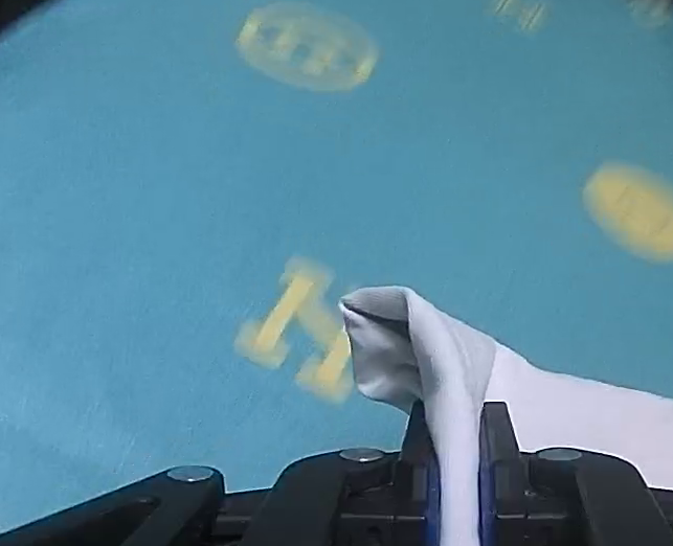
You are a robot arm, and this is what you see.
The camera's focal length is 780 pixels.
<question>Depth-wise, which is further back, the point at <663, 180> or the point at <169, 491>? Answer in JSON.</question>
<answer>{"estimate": "point at <663, 180>"}</answer>
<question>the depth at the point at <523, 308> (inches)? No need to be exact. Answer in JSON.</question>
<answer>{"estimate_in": 12}</answer>
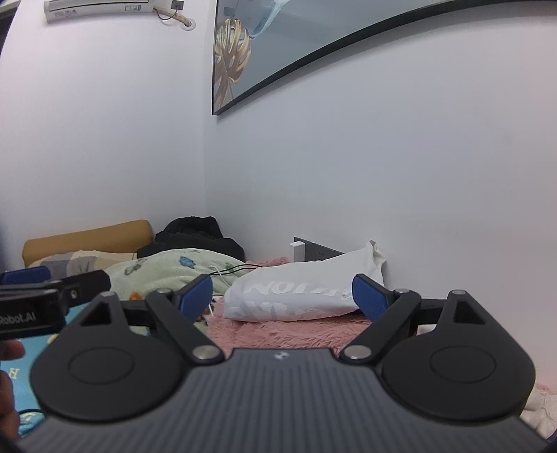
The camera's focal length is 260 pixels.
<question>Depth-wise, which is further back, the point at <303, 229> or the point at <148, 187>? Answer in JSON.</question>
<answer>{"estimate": "point at <148, 187>"}</answer>
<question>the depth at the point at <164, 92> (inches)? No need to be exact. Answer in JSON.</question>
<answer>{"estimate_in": 52}</answer>
